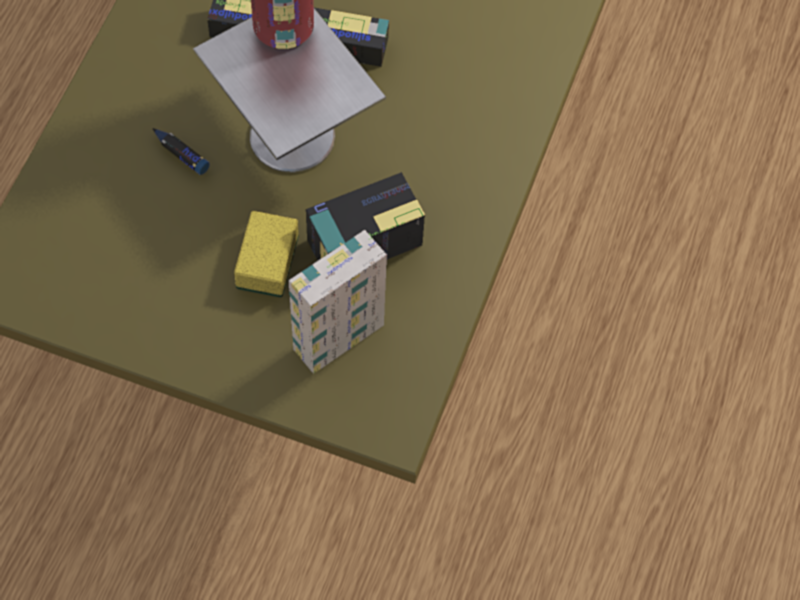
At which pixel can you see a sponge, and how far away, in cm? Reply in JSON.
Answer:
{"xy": [266, 254], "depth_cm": 194.6}

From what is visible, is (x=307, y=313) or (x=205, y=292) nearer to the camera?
(x=307, y=313)

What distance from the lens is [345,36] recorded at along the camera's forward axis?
82.22 inches

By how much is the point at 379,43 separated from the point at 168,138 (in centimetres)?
28.3

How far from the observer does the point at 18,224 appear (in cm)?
200.1

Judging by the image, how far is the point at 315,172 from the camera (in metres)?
2.044

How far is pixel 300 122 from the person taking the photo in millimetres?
1911

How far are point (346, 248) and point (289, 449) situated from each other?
3.623ft

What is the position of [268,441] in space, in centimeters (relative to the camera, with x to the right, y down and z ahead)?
(-22.1, 23.8, 286.3)

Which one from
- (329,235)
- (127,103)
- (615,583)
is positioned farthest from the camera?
(615,583)

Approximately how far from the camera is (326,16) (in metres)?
2.101

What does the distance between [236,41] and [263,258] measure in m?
0.253

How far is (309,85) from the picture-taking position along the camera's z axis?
6.346 ft

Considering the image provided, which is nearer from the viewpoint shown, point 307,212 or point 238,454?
point 307,212

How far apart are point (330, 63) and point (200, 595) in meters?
1.113

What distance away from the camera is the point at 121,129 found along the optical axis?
2065mm

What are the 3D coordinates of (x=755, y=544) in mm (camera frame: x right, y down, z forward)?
(585, 403, 2802)

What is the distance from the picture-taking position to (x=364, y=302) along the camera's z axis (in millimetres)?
1862
